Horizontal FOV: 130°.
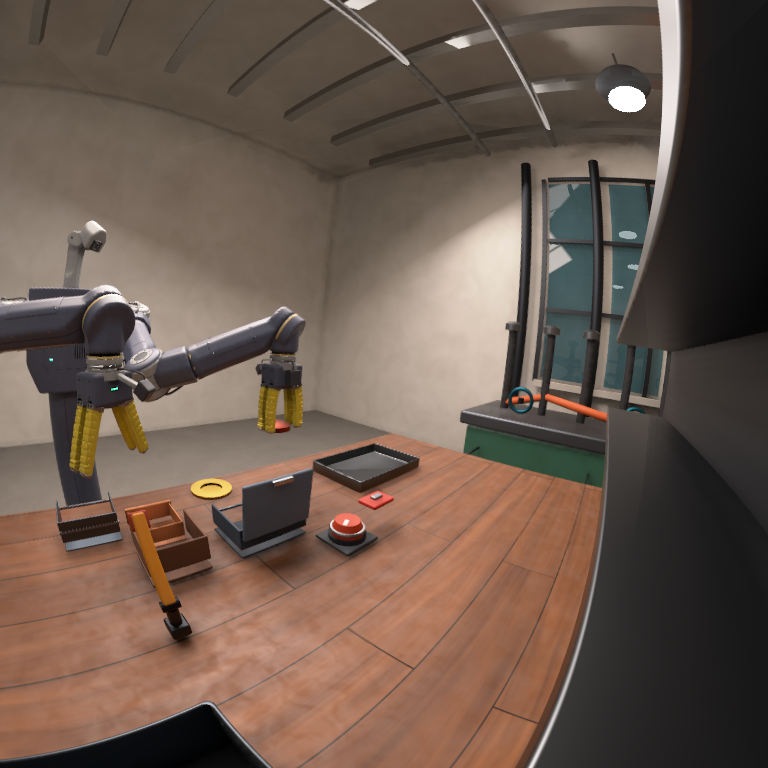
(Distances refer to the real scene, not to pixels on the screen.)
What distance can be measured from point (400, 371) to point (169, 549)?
4.111m

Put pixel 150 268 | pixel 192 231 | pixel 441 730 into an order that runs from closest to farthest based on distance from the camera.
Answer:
pixel 441 730
pixel 150 268
pixel 192 231

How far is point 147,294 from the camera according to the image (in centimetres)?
312.0

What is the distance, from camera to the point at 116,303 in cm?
37.5

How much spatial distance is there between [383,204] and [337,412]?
3248 mm

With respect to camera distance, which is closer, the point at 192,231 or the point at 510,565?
the point at 510,565

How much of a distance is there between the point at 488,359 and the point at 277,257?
3211 millimetres

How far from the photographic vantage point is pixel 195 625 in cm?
34.8

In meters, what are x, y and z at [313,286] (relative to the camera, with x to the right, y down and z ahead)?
(-1.108, -1.533, 5.091)

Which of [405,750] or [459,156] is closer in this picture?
[405,750]

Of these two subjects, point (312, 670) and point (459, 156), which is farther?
point (459, 156)

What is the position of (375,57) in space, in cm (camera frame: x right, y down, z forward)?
(-8.0, -306.3, 211.9)

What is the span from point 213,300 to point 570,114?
4.777m

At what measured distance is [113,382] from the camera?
0.405 m

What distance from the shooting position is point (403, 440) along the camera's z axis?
1415mm

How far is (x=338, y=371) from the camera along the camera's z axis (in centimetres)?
517.6

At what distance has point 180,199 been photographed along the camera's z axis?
123.67 inches

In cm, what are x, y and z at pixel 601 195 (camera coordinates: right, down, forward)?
(233.8, -202.6, 271.2)

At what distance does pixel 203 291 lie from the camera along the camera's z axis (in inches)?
145.35

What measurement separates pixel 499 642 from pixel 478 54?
3731 mm

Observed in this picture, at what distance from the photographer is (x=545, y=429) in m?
2.083

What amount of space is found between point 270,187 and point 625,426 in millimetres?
4998

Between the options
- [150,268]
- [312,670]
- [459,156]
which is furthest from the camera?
[459,156]
